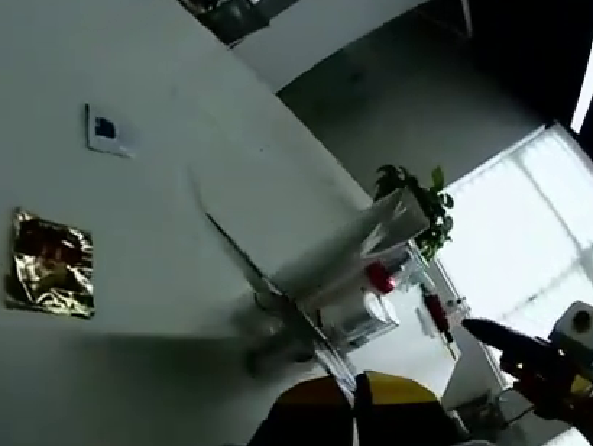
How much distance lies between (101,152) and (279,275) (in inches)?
7.75

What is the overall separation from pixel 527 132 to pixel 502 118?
0.936 ft

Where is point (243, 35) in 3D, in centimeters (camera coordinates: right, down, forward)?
(-39.4, -123.7, 174.2)

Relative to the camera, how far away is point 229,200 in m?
0.387

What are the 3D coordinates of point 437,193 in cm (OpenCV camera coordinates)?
(54.7, -12.1, 110.2)

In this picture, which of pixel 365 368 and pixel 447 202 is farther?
pixel 447 202

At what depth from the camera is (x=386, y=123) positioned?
291.2 centimetres

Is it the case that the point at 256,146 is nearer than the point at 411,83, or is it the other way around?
the point at 256,146

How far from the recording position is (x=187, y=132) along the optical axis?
38.7 cm

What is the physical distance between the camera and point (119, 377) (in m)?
0.143

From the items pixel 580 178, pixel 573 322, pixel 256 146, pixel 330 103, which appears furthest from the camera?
pixel 330 103

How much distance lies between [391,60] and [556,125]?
6.597ft

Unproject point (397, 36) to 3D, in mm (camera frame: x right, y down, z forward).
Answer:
(1182, -2394, 3221)

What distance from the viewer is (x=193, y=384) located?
184 millimetres

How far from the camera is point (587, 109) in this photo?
1.350 metres

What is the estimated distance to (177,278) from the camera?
9.34 inches

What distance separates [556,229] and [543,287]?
0.512 m

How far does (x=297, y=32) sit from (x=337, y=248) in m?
2.889

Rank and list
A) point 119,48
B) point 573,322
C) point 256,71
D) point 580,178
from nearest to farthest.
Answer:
point 573,322 → point 119,48 → point 580,178 → point 256,71

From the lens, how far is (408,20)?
10.626 ft

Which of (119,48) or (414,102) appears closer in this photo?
(119,48)

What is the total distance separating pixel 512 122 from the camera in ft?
7.408

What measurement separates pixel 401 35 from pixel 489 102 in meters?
1.536
